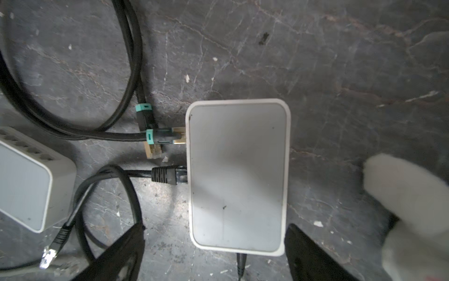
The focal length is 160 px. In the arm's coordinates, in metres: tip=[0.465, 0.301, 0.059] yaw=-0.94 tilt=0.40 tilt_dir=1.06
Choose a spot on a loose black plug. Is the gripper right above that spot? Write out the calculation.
Loose black plug: pixel (55, 243)
Where the gripper would land: (219, 210)
Offset right in the image ≈ -0.182 m
Offset up in the image ≈ -0.061 m
Image right, in the arm's axes = (cos(yaw), sin(yaw)) = (cos(-0.94), sin(-0.94)) = (0.590, -0.808)
Image up, in the arm's axes = (-sin(yaw), cos(yaw)) = (0.808, 0.590)
Move = offset right * image right + offset up * image up = -0.182 * (0.590, -0.808) + (-0.061) * (0.808, 0.590) = (-0.157, 0.111) m
Goal = tip + move = (0.465, 0.301) + (-0.157, 0.111) = (0.308, 0.412) m
Length of the move = sqrt((-0.157)^2 + 0.111^2) = 0.192 m
Lined up (within 0.02 m)? 0.192 >= 0.02, so no
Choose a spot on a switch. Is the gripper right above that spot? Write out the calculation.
Switch: pixel (238, 175)
Where the gripper would land: (219, 210)
Offset right in the image ≈ 0.014 m
Offset up in the image ≈ 0.026 m
Image right, in the arm's axes = (cos(yaw), sin(yaw)) = (cos(-0.94), sin(-0.94)) = (0.590, -0.808)
Image up, in the arm's axes = (-sin(yaw), cos(yaw)) = (0.808, 0.590)
Move = offset right * image right + offset up * image up = 0.014 * (0.590, -0.808) + 0.026 * (0.808, 0.590) = (0.029, 0.004) m
Goal = tip + move = (0.465, 0.301) + (0.029, 0.004) = (0.494, 0.305) m
Length of the move = sqrt(0.029^2 + 0.004^2) = 0.029 m
Lined up (within 0.02 m)? 0.029 >= 0.02, so no
